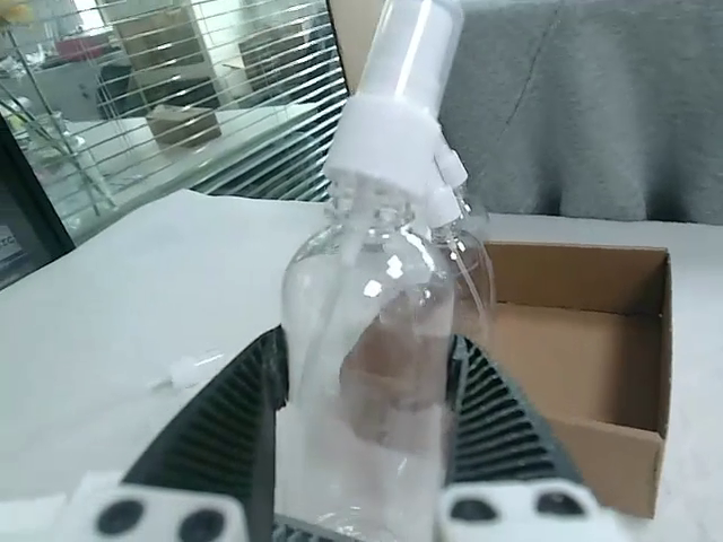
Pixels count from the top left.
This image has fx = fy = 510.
**Which is closer: pixel [564, 370], pixel [197, 343]?**
I'd say pixel [564, 370].

**Does the camera see pixel [110, 316] from a shorter distance than pixel [171, 429]?**
no

**Is pixel [42, 258] out past 30 centimeters from the camera?**
yes

**What depth does the camera see pixel [471, 483] at, in centimetres?**
Looks like 8.3 centimeters.

**Measure the straight-line distance from pixel [453, 499] to pixel [197, 343]. Measure in centimetres.**
35.7 centimeters

**Camera distance of pixel [453, 499], in centimetres?**
Maybe 7.9 centimeters.

